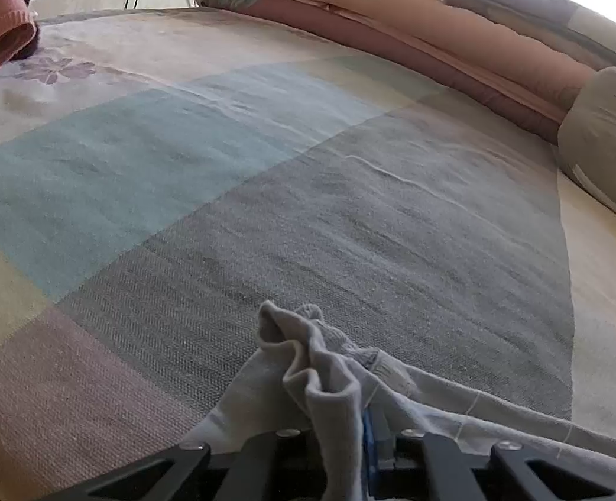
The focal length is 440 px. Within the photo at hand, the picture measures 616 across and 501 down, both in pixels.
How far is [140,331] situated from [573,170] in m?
0.634

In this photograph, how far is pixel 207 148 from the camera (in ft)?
1.040

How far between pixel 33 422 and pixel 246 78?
44.2cm

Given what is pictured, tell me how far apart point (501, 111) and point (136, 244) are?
806 millimetres

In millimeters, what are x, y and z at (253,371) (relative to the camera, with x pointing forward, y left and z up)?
(160, 21, -45)

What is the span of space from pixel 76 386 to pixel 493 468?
0.468 ft

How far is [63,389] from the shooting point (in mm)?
141

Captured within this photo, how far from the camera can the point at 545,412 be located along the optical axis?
0.186m

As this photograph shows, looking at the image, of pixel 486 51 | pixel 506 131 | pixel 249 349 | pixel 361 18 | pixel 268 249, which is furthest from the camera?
pixel 361 18

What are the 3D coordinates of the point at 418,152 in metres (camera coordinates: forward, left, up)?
(0.430, -0.109, 0.101)

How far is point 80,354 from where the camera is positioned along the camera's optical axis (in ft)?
0.511

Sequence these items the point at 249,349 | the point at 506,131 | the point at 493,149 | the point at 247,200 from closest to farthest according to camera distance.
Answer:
the point at 249,349
the point at 247,200
the point at 493,149
the point at 506,131

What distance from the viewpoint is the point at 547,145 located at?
2.394 feet

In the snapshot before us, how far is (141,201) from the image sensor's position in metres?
0.245

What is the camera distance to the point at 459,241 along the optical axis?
0.298 m

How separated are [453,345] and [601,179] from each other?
20.41 inches

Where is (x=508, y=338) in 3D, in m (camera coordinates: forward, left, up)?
(0.226, -0.112, -0.047)

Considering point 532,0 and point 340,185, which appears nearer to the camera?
point 340,185

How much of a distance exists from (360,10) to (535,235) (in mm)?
722

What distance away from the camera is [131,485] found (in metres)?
0.073

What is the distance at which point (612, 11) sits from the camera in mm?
1805

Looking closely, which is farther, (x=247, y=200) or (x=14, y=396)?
(x=247, y=200)

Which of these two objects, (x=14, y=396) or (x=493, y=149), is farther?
(x=493, y=149)
